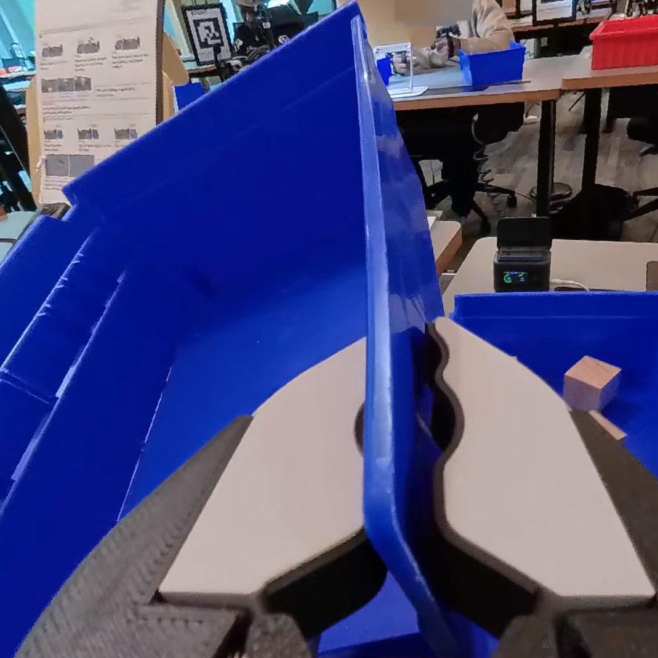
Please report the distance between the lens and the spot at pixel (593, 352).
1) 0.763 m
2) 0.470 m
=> 2
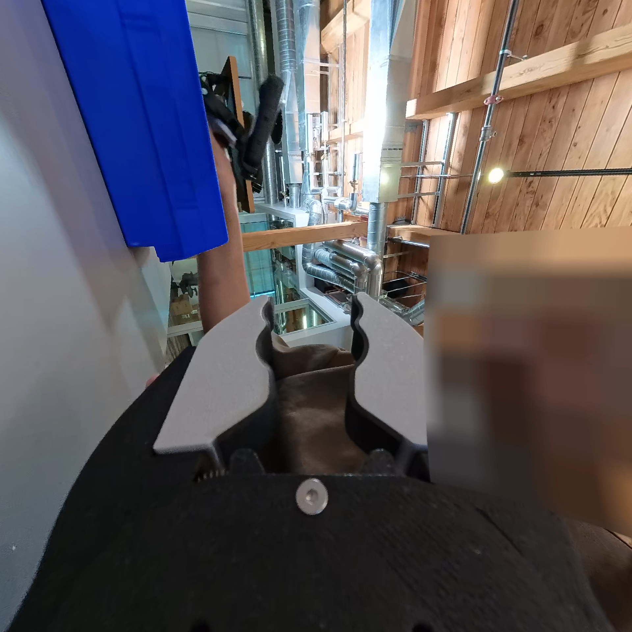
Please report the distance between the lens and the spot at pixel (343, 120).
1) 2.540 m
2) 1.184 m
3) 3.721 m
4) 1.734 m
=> 3
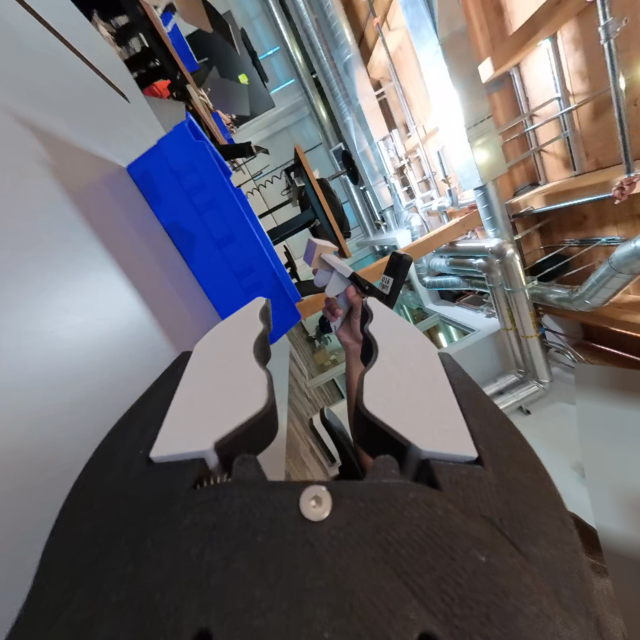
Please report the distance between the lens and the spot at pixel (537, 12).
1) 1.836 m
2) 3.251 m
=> 1
